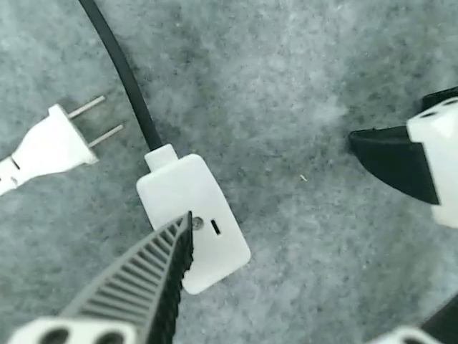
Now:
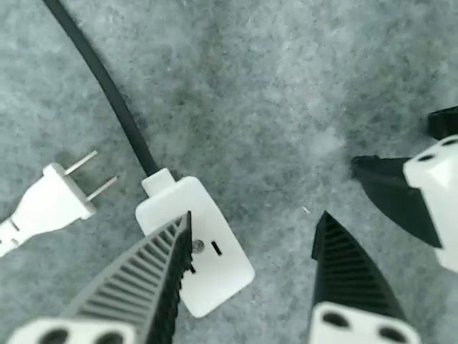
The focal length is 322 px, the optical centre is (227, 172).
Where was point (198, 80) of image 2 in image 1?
[206, 40]
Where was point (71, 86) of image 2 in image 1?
[78, 32]
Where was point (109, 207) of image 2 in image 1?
[109, 158]
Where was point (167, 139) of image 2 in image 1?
[172, 95]
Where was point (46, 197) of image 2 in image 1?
[48, 138]
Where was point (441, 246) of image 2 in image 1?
[439, 203]
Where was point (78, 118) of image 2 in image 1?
[83, 65]
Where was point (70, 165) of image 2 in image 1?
[74, 110]
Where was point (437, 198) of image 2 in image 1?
[438, 150]
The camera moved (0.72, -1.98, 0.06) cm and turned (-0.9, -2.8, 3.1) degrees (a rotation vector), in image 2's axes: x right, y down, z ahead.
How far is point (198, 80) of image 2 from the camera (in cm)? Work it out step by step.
In image 1: (206, 40)
Lens distortion: small
Without the rotation = (206, 40) rotated by (0.9, 2.8, -3.1) degrees = (214, 35)
Shift in y = 35 - 80 = -45 px
Pixels from centre = 35 - 172 = -137 px
Depth = (focal length × move down - pixels from centre × move ahead) / shift = (322 × (-1.98) - (-137) × 0.06) / (-45) = (-637.56 - (-8.22)) / (-45) = -629.34 / (-45) = 14.0 cm
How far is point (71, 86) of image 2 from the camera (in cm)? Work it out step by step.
In image 1: (78, 32)
Lens distortion: small
Without the rotation = (78, 32) rotated by (0.9, 2.8, -3.1) degrees = (88, 37)
Shift in y = 37 - 86 = -49 px
Pixels from centre = 37 - 172 = -135 px
Depth = (focal length × move down - pixels from centre × move ahead) / shift = (322 × (-1.98) - (-135) × 0.06) / (-49) = (-637.56 - (-8.1)) / (-49) = -629.46 / (-49) = 12.8 cm
